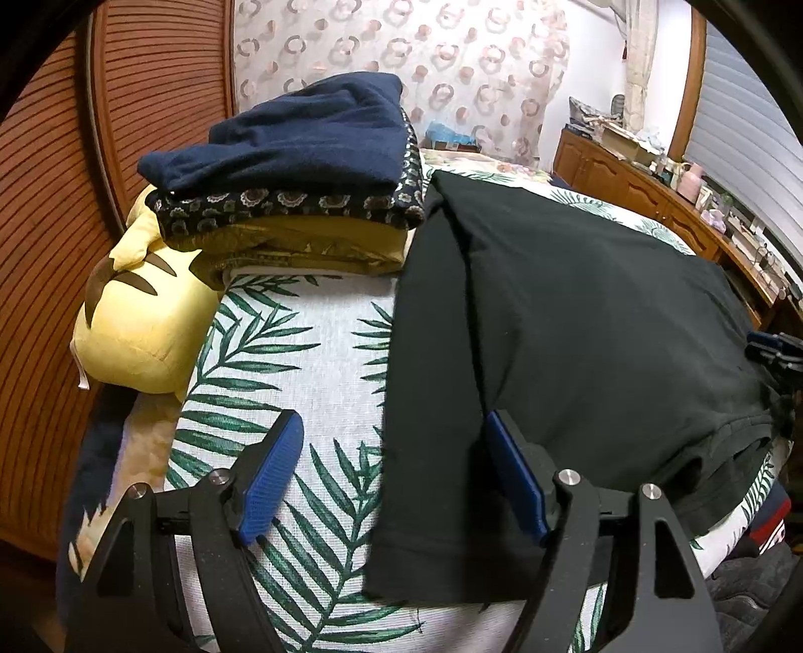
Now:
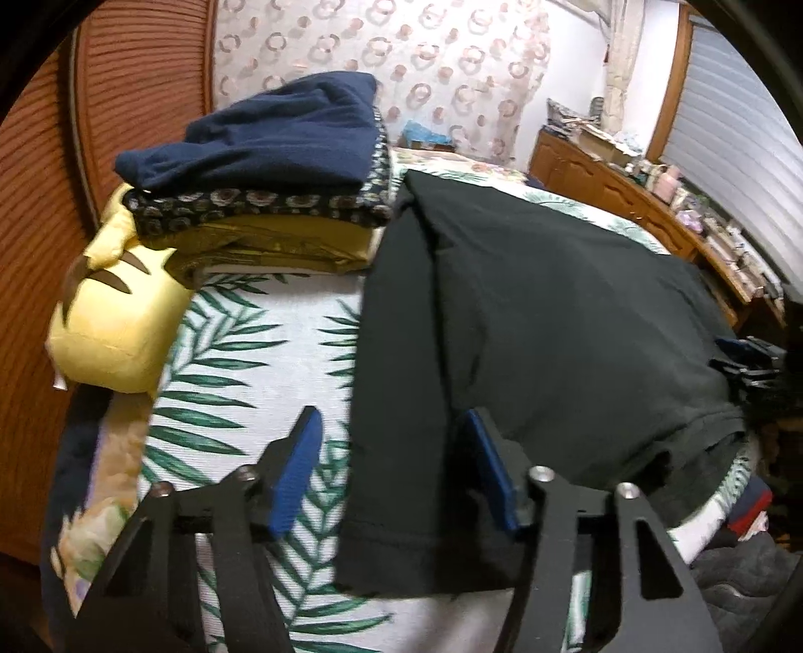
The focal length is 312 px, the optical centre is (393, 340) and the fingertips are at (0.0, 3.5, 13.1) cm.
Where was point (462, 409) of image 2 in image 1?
[488, 412]
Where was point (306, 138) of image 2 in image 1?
[333, 138]
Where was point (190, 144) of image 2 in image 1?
[216, 145]
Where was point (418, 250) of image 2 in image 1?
[450, 252]
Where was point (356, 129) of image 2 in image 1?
[383, 130]
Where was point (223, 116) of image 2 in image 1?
[246, 118]
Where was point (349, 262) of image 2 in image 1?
[382, 264]
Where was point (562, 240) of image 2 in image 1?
[590, 241]
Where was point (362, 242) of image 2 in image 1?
[395, 244]
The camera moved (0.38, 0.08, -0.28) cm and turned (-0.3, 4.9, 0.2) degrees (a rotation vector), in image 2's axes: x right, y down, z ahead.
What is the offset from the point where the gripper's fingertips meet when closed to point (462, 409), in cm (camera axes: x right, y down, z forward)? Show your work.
Match in image 1: (488, 412)
Lens distortion: small
Corrected for the turn = (488, 412) rotated by (0.3, -4.9, -0.2) degrees = (460, 408)
Parallax in x = 460 − 462 = -2 px, too small to triangulate
Depth ≈ 12.9 cm
Right of the camera ≈ 3.0 cm
Down from the camera ≈ 2.9 cm
Offset = (right, down, depth) − fingertips = (3.0, 2.9, 12.9) − (0.0, 3.5, 13.1) = (3.0, -0.6, -0.2) cm
Would closing now pinch that exact spot? maybe
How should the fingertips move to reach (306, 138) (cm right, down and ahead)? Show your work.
Match in image 1: (333, 138)
Lens distortion: too large to triangulate
Depth ≈ 14.8 cm
Right of the camera ≈ -5.0 cm
Down from the camera ≈ -11.7 cm
Offset = (right, down, depth) − fingertips = (-5.0, -11.7, 14.8) − (0.0, 3.5, 13.1) = (-5.0, -15.2, 1.7) cm
Would closing now pinch that exact spot? no
